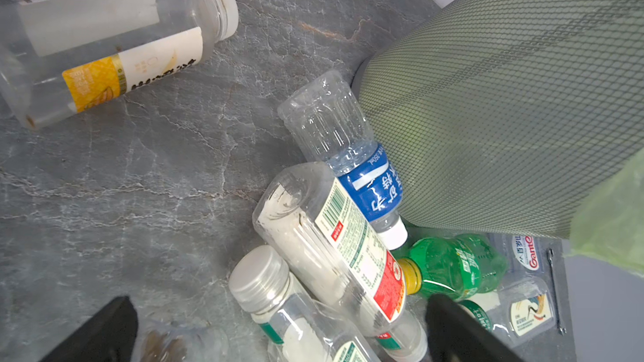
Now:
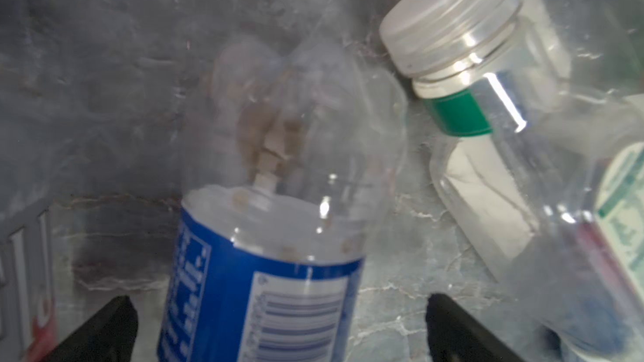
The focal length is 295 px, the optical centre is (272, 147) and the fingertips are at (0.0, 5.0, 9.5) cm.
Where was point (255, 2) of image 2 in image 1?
[158, 268]
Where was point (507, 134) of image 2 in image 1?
[295, 341]
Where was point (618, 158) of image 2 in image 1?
[338, 352]
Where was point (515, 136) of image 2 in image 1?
[298, 342]
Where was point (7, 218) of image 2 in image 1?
out of view
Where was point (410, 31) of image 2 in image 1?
[243, 292]
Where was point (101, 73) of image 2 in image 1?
[52, 332]
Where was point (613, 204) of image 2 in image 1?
out of view
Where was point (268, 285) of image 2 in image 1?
out of view
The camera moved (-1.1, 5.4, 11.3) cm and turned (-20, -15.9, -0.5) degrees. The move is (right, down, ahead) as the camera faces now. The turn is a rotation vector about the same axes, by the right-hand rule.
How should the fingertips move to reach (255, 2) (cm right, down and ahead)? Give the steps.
In image 1: (158, 268)
Lens distortion: small, but non-square pixels can throw off triangulation
Depth ≈ 11.5 cm
Right of the camera ≈ -0.7 cm
Down from the camera ≈ -5.3 cm
From the fingertips = (right, down, depth) - fingertips = (-0.7, -5.3, 11.5) - (0.0, 5.0, 9.5) = (-0.7, -10.3, 2.0) cm
Is that point where the fingertips would close? no
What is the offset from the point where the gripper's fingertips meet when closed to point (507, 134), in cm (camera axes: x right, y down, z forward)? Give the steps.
In image 1: (295, 341)
Lens distortion: small
Without the rotation = (295, 341) rotated by (20, 15.9, 0.5) degrees = (371, 223)
Shift in x = 371 - 507 = -136 px
Pixels from centre = 371 - 272 = 99 px
Depth = (focal length · move right - pixels from centre · move ahead) / shift = (295 · (-1.1) - 99 · 11.3) / (-136) = (-324.5 - 1118.7) / (-136) = -1443.2 / (-136) = 10.6 cm
Right of the camera = (x - centre x) · depth / focal length = (507 - 272) · 10.6 / 295 = 8.4 cm
Down from the camera = (y - centre y) · depth / focal length = (134 - 147) · 10.6 / 295 = -0.5 cm
From the fingertips = (right, down, depth) - fingertips = (8.4, -0.5, 10.6) - (0.0, 5.0, 9.5) = (8.4, -5.5, 1.1) cm
Is that point where the fingertips would close? no
